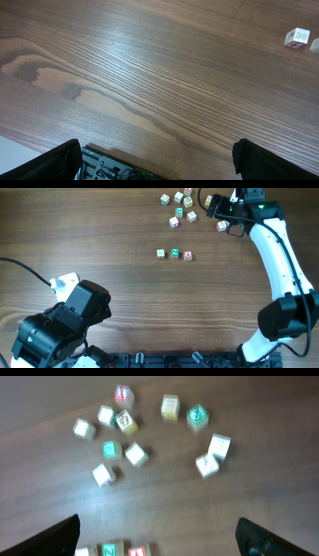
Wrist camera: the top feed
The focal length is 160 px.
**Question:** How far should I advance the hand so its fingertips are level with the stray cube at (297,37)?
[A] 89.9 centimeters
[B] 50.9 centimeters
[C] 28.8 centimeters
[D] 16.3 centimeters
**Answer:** C

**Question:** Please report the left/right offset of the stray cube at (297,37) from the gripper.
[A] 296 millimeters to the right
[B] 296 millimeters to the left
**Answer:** A

